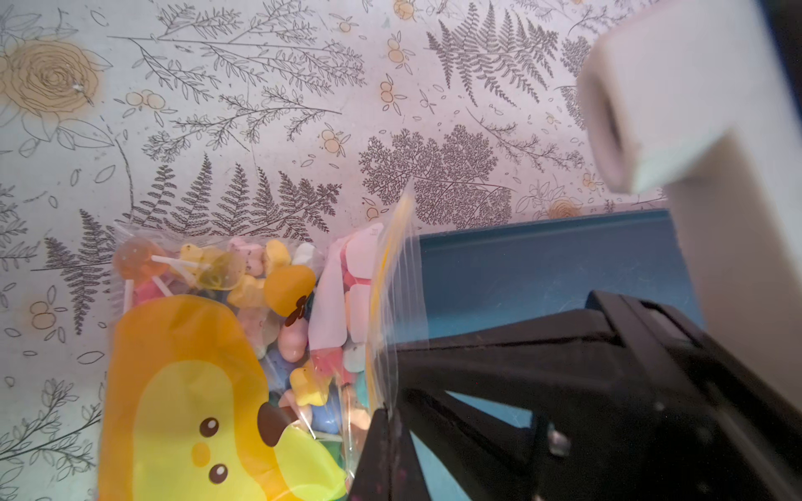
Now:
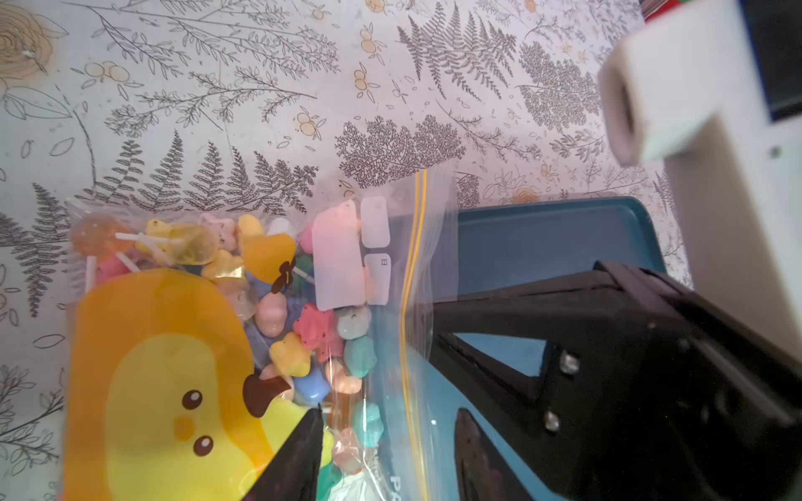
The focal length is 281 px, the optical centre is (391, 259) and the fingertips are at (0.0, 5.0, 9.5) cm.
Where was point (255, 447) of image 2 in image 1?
[268, 477]
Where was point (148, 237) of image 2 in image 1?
[181, 261]
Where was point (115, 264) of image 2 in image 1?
[149, 288]
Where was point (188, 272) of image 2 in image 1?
[212, 298]
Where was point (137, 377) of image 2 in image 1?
[162, 401]
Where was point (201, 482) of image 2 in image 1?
out of view
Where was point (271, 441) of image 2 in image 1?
[283, 472]
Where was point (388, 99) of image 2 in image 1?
[415, 110]
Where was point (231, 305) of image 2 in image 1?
[248, 333]
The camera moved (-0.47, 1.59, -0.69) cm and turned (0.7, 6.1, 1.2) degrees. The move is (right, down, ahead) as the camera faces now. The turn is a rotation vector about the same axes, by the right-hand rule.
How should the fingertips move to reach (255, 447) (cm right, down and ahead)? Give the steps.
Match in image 1: (268, 477)
Lens distortion: small
With the camera's turn undone = (268, 477) rotated by (-0.7, -6.1, -1.2) degrees = (234, 498)
Disparity in y = 498 - 447 = 51 px
Pixels from centre = 498 - 259 = 239 px
Depth = (focal length * move down - pixels from centre * move ahead) / disparity = (281 * 1.59 - 239 * (-0.69)) / 51 = (446.79 - (-164.91)) / 51 = 611.7 / 51 = 12.0 cm
Right of the camera: about -5.8 cm
Down from the camera: about 7.5 cm
Offset = (right, down, depth) - fingertips = (-5.8, 7.5, 12.0) - (0.0, 5.0, 9.5) = (-5.8, 2.5, 2.5) cm
Between the fingers? no
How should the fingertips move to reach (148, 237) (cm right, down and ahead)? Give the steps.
Match in image 1: (181, 261)
Lens distortion: small
With the camera's turn undone = (181, 261) rotated by (-0.7, -6.1, -1.2) degrees = (130, 270)
Disparity in y = 270 - 237 = 33 px
Pixels from centre = 270 - 259 = 11 px
Depth = (focal length * move down - pixels from centre * move ahead) / disparity = (281 * 1.59 - 11 * (-0.69)) / 33 = (446.79 - (-7.59)) / 33 = 454.38 / 33 = 13.8 cm
Right of the camera = (x - centre x) * depth / focal length = (148 - 391) * 13.8 / 281 = -11.9 cm
Down from the camera = (y - centre y) * depth / focal length = (237 - 259) * 13.8 / 281 = -1.1 cm
Offset = (right, down, depth) - fingertips = (-11.9, -1.1, 13.8) - (0.0, 5.0, 9.5) = (-11.9, -6.1, 4.3) cm
Between the fingers? no
